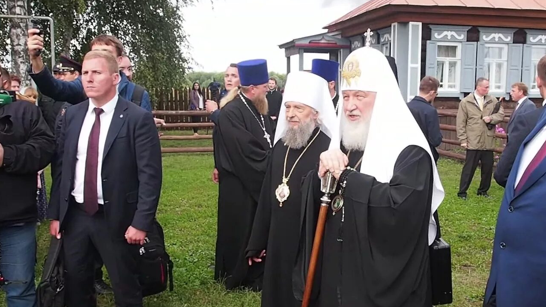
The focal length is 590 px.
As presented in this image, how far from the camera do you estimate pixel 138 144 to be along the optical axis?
12.9 feet

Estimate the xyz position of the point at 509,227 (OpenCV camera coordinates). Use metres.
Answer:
(1.05, 0.33, 2.51)

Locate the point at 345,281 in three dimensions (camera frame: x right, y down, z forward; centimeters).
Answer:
(35, 62, 279)

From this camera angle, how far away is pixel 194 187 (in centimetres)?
1082

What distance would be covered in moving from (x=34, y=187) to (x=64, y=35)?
13104mm

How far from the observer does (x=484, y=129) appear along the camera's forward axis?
9.89 m

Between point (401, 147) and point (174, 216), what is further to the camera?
point (174, 216)

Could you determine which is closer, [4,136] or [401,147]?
[401,147]

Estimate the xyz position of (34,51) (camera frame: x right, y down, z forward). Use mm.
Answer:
(-1465, -626, 3810)

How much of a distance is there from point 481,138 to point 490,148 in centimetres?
24

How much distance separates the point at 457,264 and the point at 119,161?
3.85 m

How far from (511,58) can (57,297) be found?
650 inches

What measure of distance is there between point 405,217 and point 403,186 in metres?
0.14

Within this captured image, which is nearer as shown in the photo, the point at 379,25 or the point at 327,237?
the point at 327,237

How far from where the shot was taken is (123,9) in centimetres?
1729

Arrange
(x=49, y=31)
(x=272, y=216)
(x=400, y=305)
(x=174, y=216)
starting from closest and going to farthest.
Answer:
1. (x=400, y=305)
2. (x=272, y=216)
3. (x=174, y=216)
4. (x=49, y=31)

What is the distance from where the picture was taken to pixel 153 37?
17.7m

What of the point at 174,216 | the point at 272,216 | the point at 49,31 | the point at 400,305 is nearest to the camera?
the point at 400,305

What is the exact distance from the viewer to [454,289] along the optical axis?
17.5 ft

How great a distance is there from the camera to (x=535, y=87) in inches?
702

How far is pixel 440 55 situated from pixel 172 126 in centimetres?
804

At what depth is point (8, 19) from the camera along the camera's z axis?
49.5 feet

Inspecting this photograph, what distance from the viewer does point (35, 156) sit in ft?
12.9
